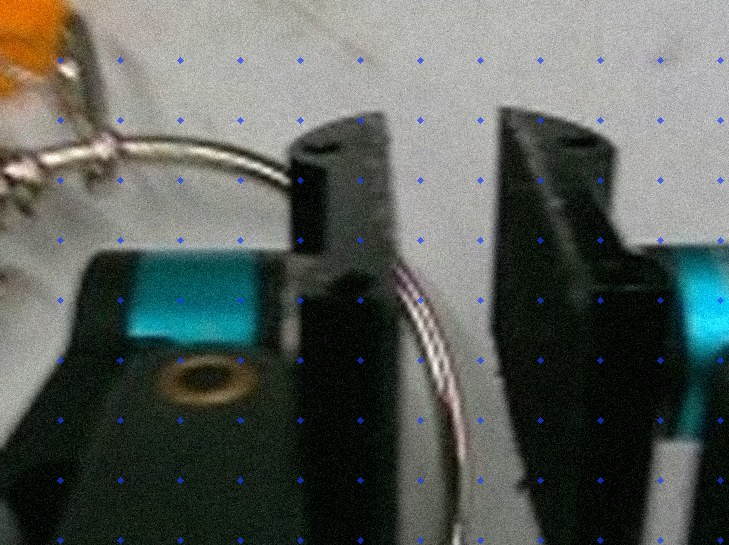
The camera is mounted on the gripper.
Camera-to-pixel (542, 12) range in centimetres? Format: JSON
{"answer_cm": 15.6}
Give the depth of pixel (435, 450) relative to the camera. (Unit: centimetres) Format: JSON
{"answer_cm": 12.4}
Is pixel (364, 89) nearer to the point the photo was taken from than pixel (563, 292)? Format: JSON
{"answer": false}
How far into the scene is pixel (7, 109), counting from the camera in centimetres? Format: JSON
{"answer_cm": 16.5}
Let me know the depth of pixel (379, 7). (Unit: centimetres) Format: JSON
{"answer_cm": 16.3}
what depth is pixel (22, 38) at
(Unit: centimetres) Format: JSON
{"answer_cm": 16.7}
